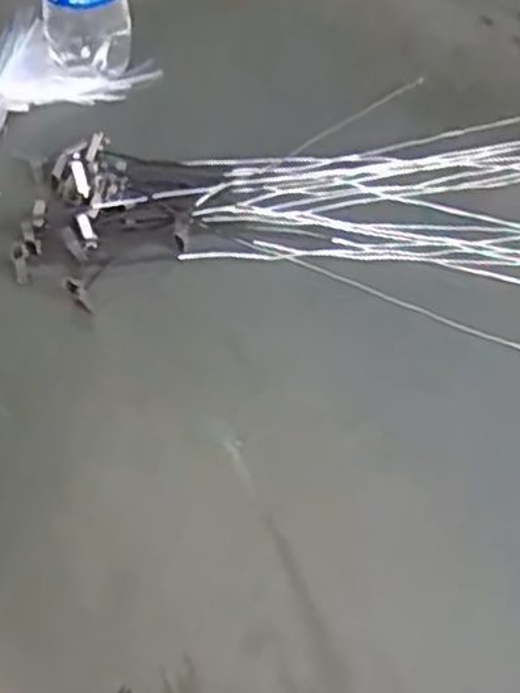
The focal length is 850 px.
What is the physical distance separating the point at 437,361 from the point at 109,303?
312mm

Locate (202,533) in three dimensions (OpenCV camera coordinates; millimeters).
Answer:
(-46, 147, 660)

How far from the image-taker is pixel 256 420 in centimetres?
73.9

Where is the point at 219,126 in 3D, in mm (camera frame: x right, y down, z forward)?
(-65, -342, 1330)

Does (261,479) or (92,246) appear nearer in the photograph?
(261,479)

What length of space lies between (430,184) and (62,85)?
1.512ft

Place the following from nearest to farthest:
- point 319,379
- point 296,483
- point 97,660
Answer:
point 97,660 → point 296,483 → point 319,379

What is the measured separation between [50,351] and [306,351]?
0.236 metres

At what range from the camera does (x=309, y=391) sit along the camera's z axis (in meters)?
0.755

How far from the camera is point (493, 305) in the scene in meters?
0.827

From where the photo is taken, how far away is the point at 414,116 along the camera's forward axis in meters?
1.037

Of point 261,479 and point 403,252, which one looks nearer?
point 261,479

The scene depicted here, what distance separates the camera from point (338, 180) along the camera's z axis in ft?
3.047

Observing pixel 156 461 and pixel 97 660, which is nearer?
pixel 97 660

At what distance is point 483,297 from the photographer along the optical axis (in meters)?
0.835

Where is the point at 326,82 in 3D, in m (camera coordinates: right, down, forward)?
(0.091, -0.372, 1.209)

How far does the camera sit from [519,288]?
84.4cm

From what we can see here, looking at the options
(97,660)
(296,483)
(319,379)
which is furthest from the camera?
(319,379)

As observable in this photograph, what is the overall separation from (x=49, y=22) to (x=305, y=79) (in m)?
0.373

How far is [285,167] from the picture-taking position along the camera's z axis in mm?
940

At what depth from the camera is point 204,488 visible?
27.20 inches

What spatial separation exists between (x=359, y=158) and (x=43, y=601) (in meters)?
0.595

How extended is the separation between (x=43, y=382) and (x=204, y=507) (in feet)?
0.628
